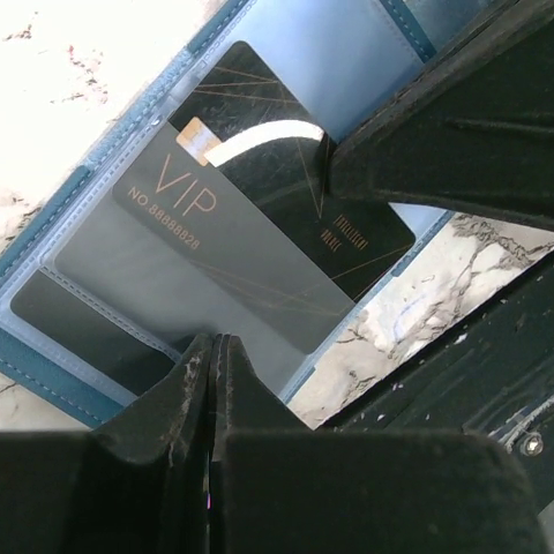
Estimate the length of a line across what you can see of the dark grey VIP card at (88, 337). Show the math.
Actual size: about 1.3 cm
Edge pixels: (77, 355), (103, 316)
Size in pixels = sqrt((103 - 77)^2 + (355 - 316)^2) = 47 px
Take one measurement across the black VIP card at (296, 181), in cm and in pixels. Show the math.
Actual size: about 8.4 cm
Edge pixels: (202, 82), (383, 274)
Size in pixels = sqrt((383 - 202)^2 + (274 - 82)^2) = 264 px
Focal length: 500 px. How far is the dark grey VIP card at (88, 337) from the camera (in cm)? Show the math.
Depth = focal length * actual size / size in pixels = 500 * 1.3 / 47 = 13.8 cm
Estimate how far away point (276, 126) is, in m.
0.144
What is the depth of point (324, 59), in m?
0.149
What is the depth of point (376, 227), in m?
0.163
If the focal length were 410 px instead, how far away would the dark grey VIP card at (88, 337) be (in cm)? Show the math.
Depth = focal length * actual size / size in pixels = 410 * 1.3 / 47 = 11.3 cm
